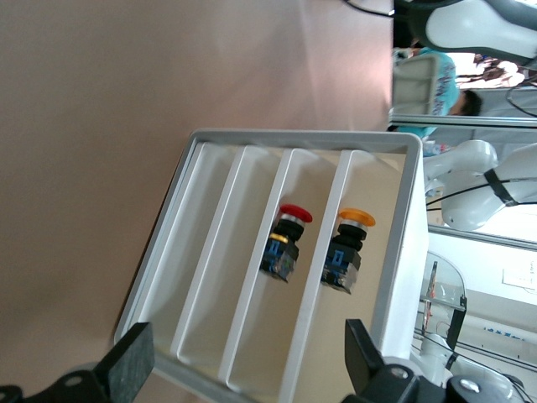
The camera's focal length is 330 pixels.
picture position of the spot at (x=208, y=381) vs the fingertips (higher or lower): lower
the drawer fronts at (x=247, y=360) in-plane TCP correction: left 0.5 inches and down 4.0 inches
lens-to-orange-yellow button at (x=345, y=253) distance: 12.1 inches
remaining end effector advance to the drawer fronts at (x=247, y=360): 5.6 inches
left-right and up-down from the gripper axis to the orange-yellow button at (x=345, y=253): right 3.2 inches and up 0.2 inches
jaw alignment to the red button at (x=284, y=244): right 0.9 inches and up 0.3 inches
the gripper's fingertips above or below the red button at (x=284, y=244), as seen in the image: below
